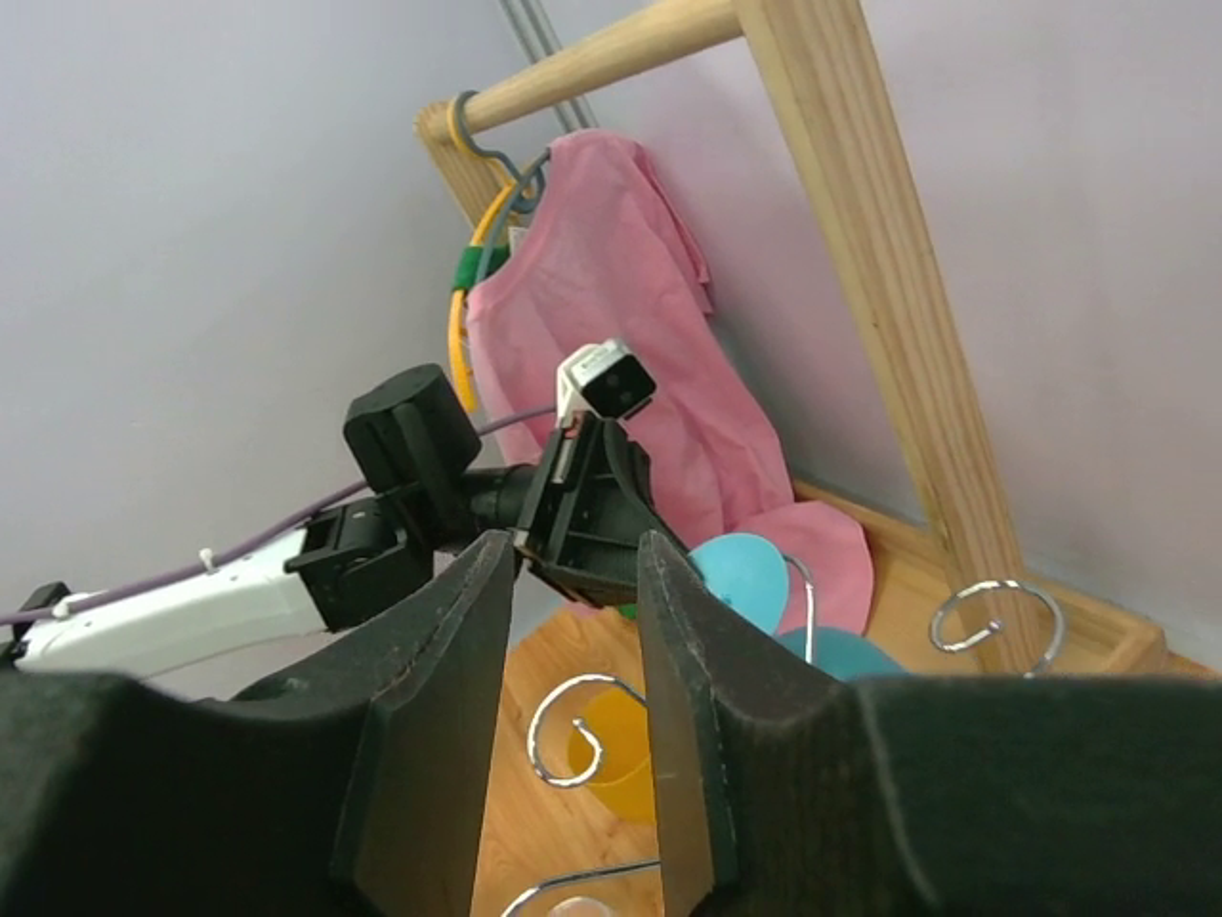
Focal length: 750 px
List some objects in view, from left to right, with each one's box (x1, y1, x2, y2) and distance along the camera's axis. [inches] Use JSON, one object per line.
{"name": "wooden rack", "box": [416, 0, 1165, 672], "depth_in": 11.8}
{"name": "metal hook", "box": [447, 90, 546, 214], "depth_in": 24.8}
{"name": "yellow cup", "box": [567, 688, 657, 823], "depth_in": 20.6}

